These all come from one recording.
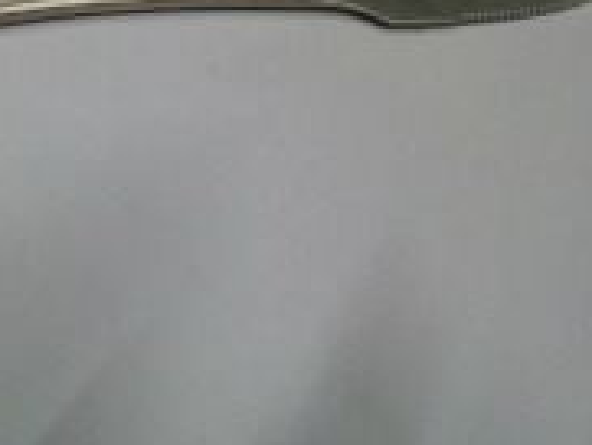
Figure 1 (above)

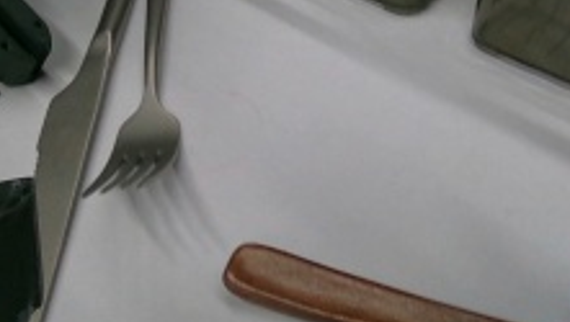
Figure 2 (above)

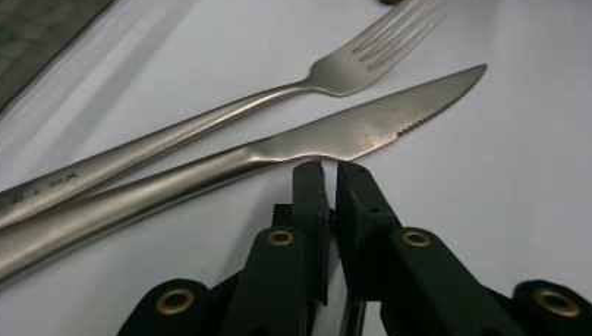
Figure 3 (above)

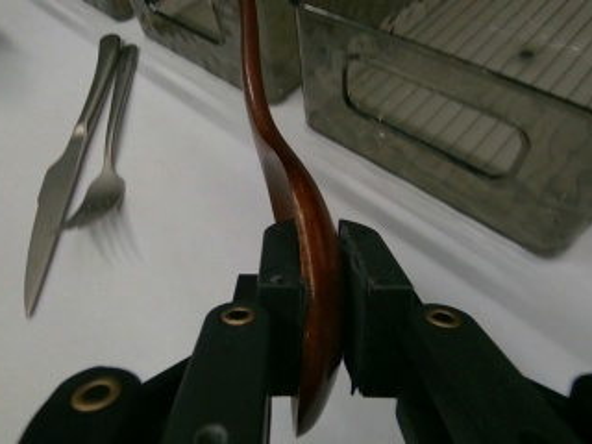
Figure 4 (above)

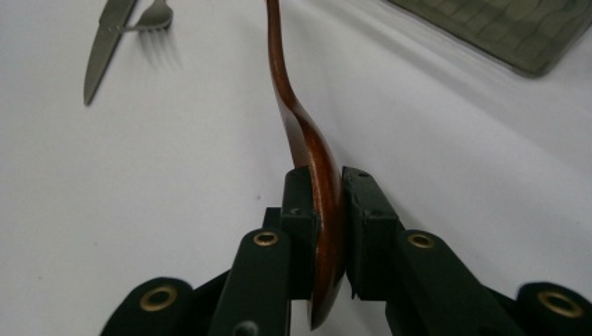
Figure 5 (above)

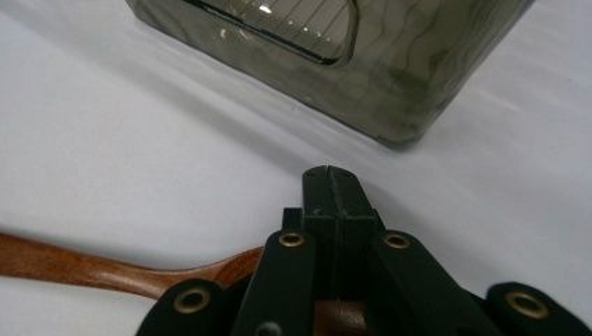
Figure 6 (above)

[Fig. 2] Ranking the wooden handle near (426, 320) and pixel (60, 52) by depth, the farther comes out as pixel (60, 52).
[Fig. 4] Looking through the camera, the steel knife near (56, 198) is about 8.9 in away.
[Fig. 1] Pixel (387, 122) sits 7.8 in from the camera.
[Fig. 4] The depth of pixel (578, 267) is 7.0 in.
